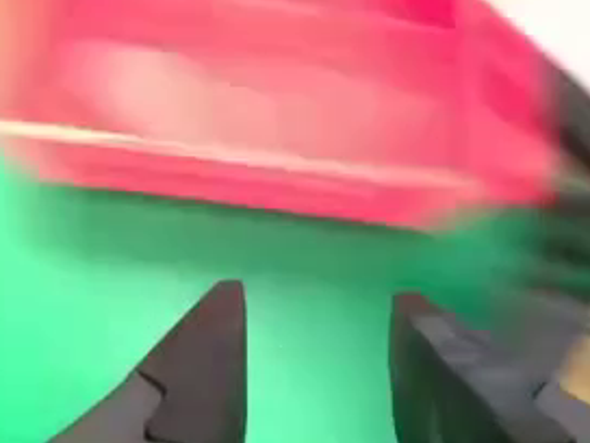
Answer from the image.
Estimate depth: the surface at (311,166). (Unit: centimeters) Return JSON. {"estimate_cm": 19.5}
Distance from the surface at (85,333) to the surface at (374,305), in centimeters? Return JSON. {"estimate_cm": 9.1}
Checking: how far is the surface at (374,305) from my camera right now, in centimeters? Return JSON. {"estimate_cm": 23.0}
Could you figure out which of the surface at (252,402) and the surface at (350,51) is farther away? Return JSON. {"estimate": "surface at (350,51)"}
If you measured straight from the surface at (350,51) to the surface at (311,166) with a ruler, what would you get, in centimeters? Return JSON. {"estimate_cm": 9.0}
